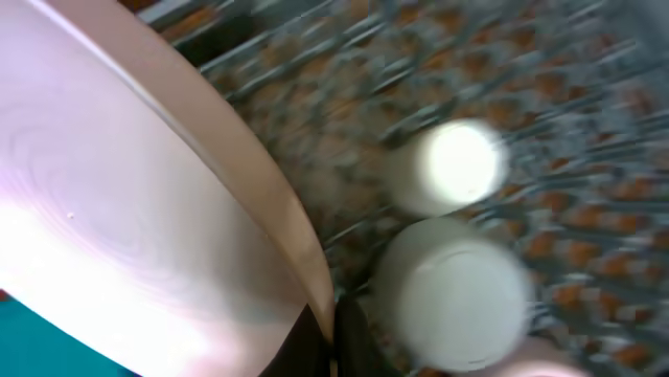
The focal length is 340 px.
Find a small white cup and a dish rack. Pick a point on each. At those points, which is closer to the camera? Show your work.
Small white cup: pixel (446, 169), depth ≈ 22.5 cm
Dish rack: pixel (338, 82), depth ≈ 33.2 cm
Depths: 22.5 < 33.2
Closer: small white cup
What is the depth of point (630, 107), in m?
0.329
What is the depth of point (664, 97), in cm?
32.6
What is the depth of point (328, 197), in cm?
32.9
